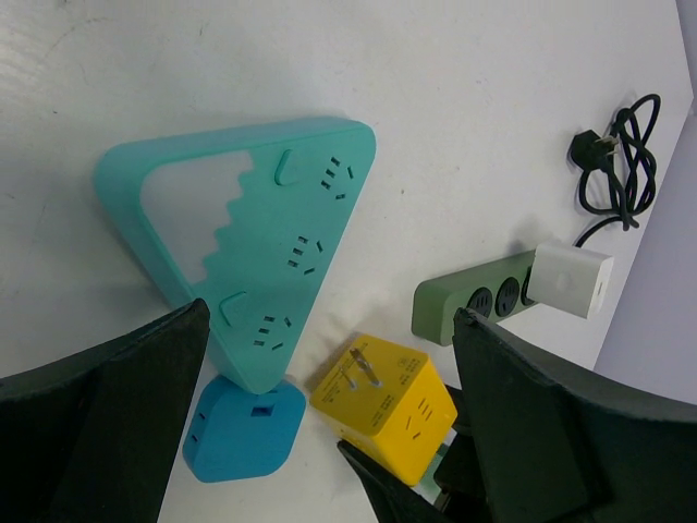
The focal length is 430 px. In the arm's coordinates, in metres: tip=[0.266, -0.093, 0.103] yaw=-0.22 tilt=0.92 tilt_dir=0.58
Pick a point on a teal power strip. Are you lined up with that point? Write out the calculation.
Teal power strip: at (233, 215)
Going straight down, the gripper lands at: (249, 278)
Error right in the picture ≈ -0.008 m
Error up in the picture ≈ 0.030 m
Picture right, in the arm's axes = (cos(yaw), sin(yaw)) = (cos(-0.22), sin(-0.22)) = (0.976, -0.218)
Picture up, in the arm's axes = (-sin(yaw), cos(yaw)) = (0.218, 0.976)
Move = error right × picture right + error up × picture up = -0.008 × (0.976, -0.218) + 0.030 × (0.218, 0.976) = (-0.001, 0.031) m
Target = tip + move = (0.266, -0.093) + (-0.001, 0.031) = (0.265, -0.062) m
Distance to move = √((-0.001)² + 0.031²) = 0.031 m
Lined up (within 0.02 m)? 0.031 ≥ 0.02, so no
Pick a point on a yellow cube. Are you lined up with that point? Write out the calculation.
Yellow cube: at (383, 398)
Going straight down, the gripper lands at: (249, 278)
Error right in the picture ≈ 0.069 m
Error up in the picture ≈ -0.080 m
Picture right, in the arm's axes = (cos(yaw), sin(yaw)) = (cos(-0.22), sin(-0.22)) = (0.976, -0.218)
Picture up, in the arm's axes = (-sin(yaw), cos(yaw)) = (0.218, 0.976)
Move = error right × picture right + error up × picture up = 0.069 × (0.976, -0.218) + (-0.080) × (0.218, 0.976) = (0.050, -0.093) m
Target = tip + move = (0.266, -0.093) + (0.050, -0.093) = (0.316, -0.186) m
Distance to move = √(0.050² + (-0.093)²) = 0.106 m
Lined up (within 0.02 m)? 0.106 ≥ 0.02, so no
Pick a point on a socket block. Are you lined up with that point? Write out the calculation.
Socket block: at (492, 288)
Going straight down, the gripper lands at: (249, 278)
Error right in the picture ≈ 0.229 m
Error up in the picture ≈ -0.056 m
Picture right, in the arm's axes = (cos(yaw), sin(yaw)) = (cos(-0.22), sin(-0.22)) = (0.976, -0.218)
Picture up, in the arm's axes = (-sin(yaw), cos(yaw)) = (0.218, 0.976)
Move = error right × picture right + error up × picture up = 0.229 × (0.976, -0.218) + (-0.056) × (0.218, 0.976) = (0.211, -0.105) m
Target = tip + move = (0.266, -0.093) + (0.211, -0.105) = (0.477, -0.198) m
Distance to move = √(0.211² + (-0.105)²) = 0.236 m
Lined up (within 0.02 m)? 0.236 ≥ 0.02, so no
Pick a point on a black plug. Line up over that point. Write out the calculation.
Black plug: at (591, 151)
Going straight down, the gripper lands at: (249, 278)
Error right in the picture ≈ 0.402 m
Error up in the picture ≈ 0.055 m
Picture right, in the arm's axes = (cos(yaw), sin(yaw)) = (cos(-0.22), sin(-0.22)) = (0.976, -0.218)
Picture up, in the arm's axes = (-sin(yaw), cos(yaw)) = (0.218, 0.976)
Move = error right × picture right + error up × picture up = 0.402 × (0.976, -0.218) + 0.055 × (0.218, 0.976) = (0.404, -0.034) m
Target = tip + move = (0.266, -0.093) + (0.404, -0.034) = (0.670, -0.127) m
Distance to move = √(0.404² + (-0.034)²) = 0.405 m
Lined up to begin with (within 0.02 m)? 0.405 ≥ 0.02, so no
